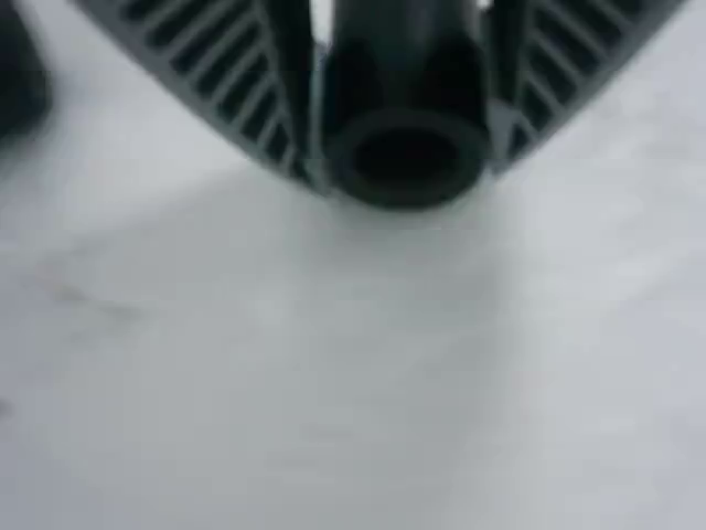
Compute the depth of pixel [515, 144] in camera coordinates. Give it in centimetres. 8.5
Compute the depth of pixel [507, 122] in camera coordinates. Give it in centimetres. 8.2
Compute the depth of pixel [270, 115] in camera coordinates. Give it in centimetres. 8.0
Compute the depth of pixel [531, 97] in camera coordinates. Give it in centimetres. 7.6
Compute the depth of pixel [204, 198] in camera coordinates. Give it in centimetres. 13.3
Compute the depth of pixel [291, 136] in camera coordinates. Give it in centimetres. 8.6
